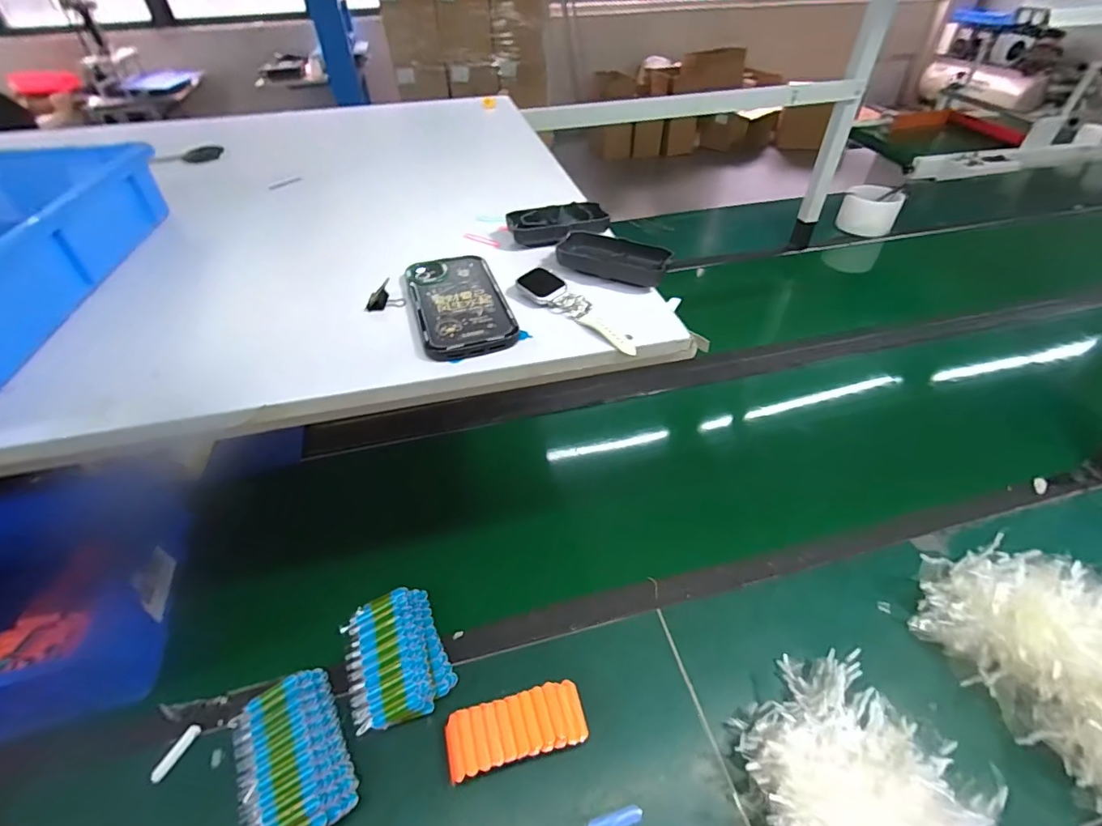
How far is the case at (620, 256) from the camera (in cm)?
48.0
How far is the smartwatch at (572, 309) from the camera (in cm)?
43.1
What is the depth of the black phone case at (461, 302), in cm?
44.1
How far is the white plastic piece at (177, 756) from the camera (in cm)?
59.0
